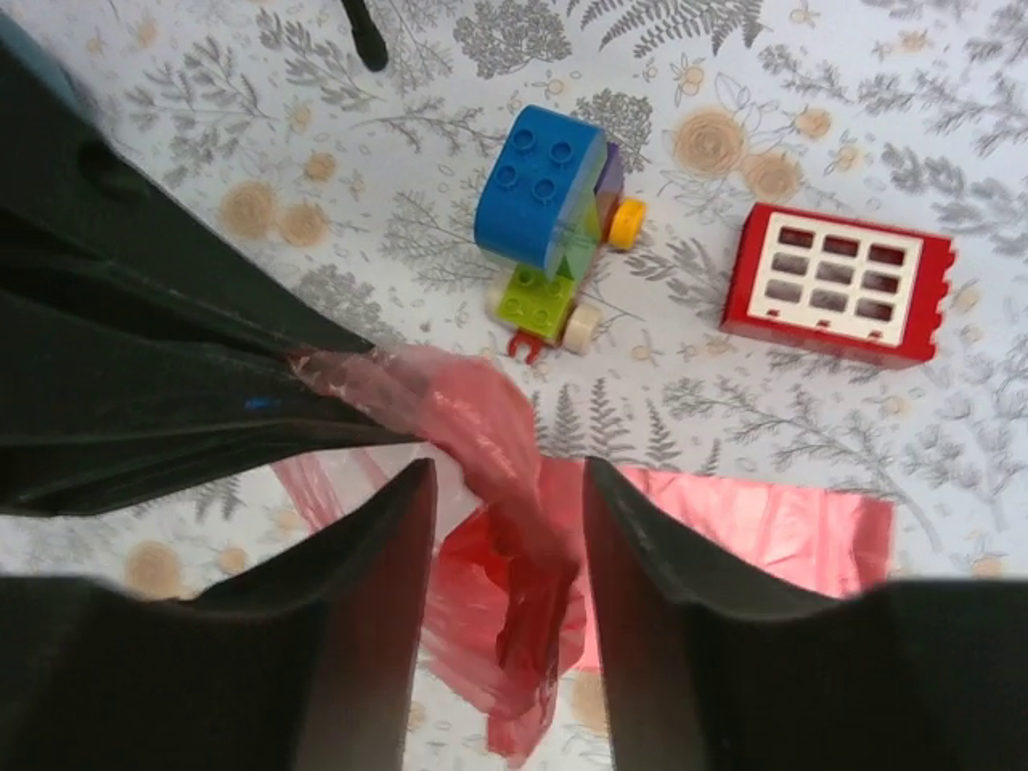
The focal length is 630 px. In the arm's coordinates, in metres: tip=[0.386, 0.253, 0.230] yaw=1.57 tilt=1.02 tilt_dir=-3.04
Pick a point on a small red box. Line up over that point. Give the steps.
Small red box: pixel (829, 285)
Spot straight below the gripper: (508, 473)
Error right in the image ~ 0.129 m
Error up in the image ~ 0.095 m
Image right, in the arm's axes = (cos(yaw), sin(yaw)) = (cos(1.57), sin(1.57)) = (0.001, 1.000)
Image up, in the arm's axes = (-sin(yaw), cos(yaw)) = (-1.000, 0.001)
Move = error right * image right + error up * image up = 0.129 * (0.001, 1.000) + 0.095 * (-1.000, 0.001) = (-0.095, 0.129) m
Target = tip + move = (0.386, 0.253) + (-0.095, 0.129) = (0.291, 0.382) m
Length of the move = sqrt((-0.095)**2 + 0.129**2) = 0.160 m
Lined up to begin with (within 0.02 m)? 0.160 >= 0.02, so no
